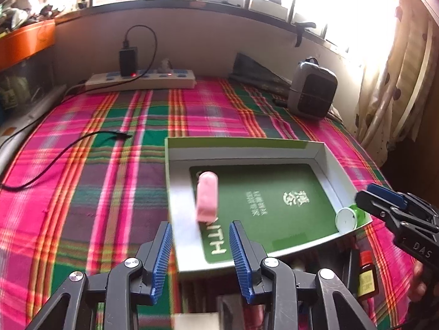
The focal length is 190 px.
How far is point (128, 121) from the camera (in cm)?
28.4
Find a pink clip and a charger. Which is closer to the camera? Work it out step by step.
Pink clip: pixel (207, 197), depth ≈ 17.1 cm
Charger: pixel (128, 62), depth ≈ 34.5 cm
Depths: 17.1 < 34.5
Answer: pink clip
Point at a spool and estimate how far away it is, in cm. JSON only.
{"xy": [349, 217], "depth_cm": 17.0}
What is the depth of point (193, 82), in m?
0.39
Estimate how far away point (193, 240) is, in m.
0.17
